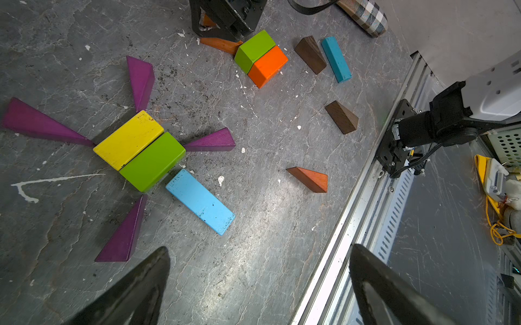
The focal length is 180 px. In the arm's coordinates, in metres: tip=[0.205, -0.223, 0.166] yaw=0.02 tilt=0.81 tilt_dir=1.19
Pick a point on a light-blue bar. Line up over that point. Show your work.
Light-blue bar: pixel (200, 201)
Where the gripper would land: (216, 230)
Offset right in the image ~ -0.021 m
Offset up in the image ~ 0.031 m
Image right, in the arm's axes = (cos(yaw), sin(yaw)) = (cos(0.02), sin(0.02)) = (1.000, 0.020)
Image up, in the arm's axes = (-sin(yaw), cos(yaw)) = (-0.020, 1.000)
Move = offset right * image right + offset up * image up = -0.021 * (1.000, 0.020) + 0.031 * (-0.020, 1.000) = (-0.022, 0.031) m
Target = tip + move = (0.205, -0.223) + (-0.022, 0.031) = (0.183, -0.192) m
Length of the move = sqrt((-0.022)**2 + 0.031**2) = 0.038 m
Lined up before the move (within 0.02 m)? 0.038 >= 0.02, so no
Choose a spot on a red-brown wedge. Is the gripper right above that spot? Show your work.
Red-brown wedge: pixel (308, 178)
Where the gripper would land: (216, 230)
Offset right in the image ~ 0.132 m
Offset up in the image ~ 0.062 m
Image right, in the arm's axes = (cos(yaw), sin(yaw)) = (cos(0.02), sin(0.02)) = (1.000, 0.020)
Image up, in the arm's axes = (-sin(yaw), cos(yaw)) = (-0.020, 1.000)
Move = offset right * image right + offset up * image up = 0.132 * (1.000, 0.020) + 0.062 * (-0.020, 1.000) = (0.131, 0.065) m
Target = tip + move = (0.205, -0.223) + (0.131, 0.065) = (0.336, -0.158) m
Length of the move = sqrt(0.131**2 + 0.065**2) = 0.146 m
Lined up (within 0.02 m)? 0.146 >= 0.02, so no
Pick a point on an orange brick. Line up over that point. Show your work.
Orange brick: pixel (268, 65)
Where the gripper would land: (216, 230)
Offset right in the image ~ 0.062 m
Offset up in the image ~ 0.220 m
Image right, in the arm's axes = (cos(yaw), sin(yaw)) = (cos(0.02), sin(0.02)) = (1.000, 0.020)
Image up, in the arm's axes = (-sin(yaw), cos(yaw)) = (-0.020, 1.000)
Move = offset right * image right + offset up * image up = 0.062 * (1.000, 0.020) + 0.220 * (-0.020, 1.000) = (0.058, 0.221) m
Target = tip + move = (0.205, -0.223) + (0.058, 0.221) = (0.263, -0.002) m
Length of the move = sqrt(0.058**2 + 0.221**2) = 0.228 m
Lined up before the move (within 0.02 m)? 0.228 >= 0.02, so no
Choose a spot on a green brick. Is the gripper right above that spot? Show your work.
Green brick: pixel (253, 50)
Where the gripper would land: (216, 230)
Offset right in the image ~ 0.038 m
Offset up in the image ~ 0.235 m
Image right, in the arm's axes = (cos(yaw), sin(yaw)) = (cos(0.02), sin(0.02)) = (1.000, 0.020)
Image up, in the arm's axes = (-sin(yaw), cos(yaw)) = (-0.020, 1.000)
Move = offset right * image right + offset up * image up = 0.038 * (1.000, 0.020) + 0.235 * (-0.020, 1.000) = (0.033, 0.236) m
Target = tip + move = (0.205, -0.223) + (0.033, 0.236) = (0.238, 0.013) m
Length of the move = sqrt(0.033**2 + 0.236**2) = 0.238 m
Lined up (within 0.02 m)? 0.238 >= 0.02, so no
